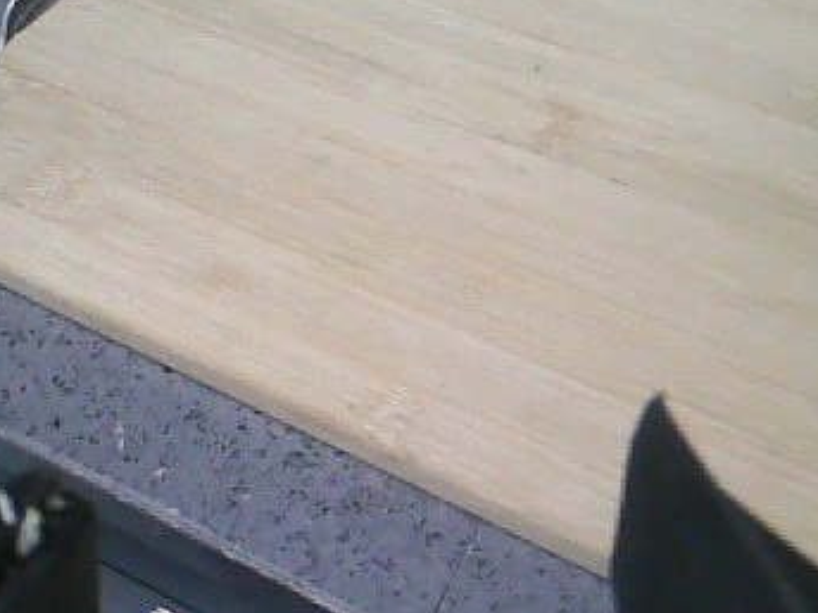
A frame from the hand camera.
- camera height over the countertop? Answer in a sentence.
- It's 30.5 cm up.
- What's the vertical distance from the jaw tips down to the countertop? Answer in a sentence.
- I'd estimate 19.2 cm.
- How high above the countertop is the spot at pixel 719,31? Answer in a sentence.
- It's 1.7 cm up.
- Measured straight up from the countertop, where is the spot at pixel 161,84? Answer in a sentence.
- It's 1.6 cm up.
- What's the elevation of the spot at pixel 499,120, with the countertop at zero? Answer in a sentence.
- Its height is 1.6 cm.
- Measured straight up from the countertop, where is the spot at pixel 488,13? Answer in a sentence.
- It's 1.7 cm up.
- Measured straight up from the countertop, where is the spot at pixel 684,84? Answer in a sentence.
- Its height is 1.7 cm.
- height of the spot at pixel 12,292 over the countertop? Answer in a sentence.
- It's 0.0 cm up.
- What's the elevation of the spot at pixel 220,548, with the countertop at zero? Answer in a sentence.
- It's 0.0 cm up.
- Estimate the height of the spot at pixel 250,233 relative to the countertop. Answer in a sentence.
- Its height is 1.5 cm.
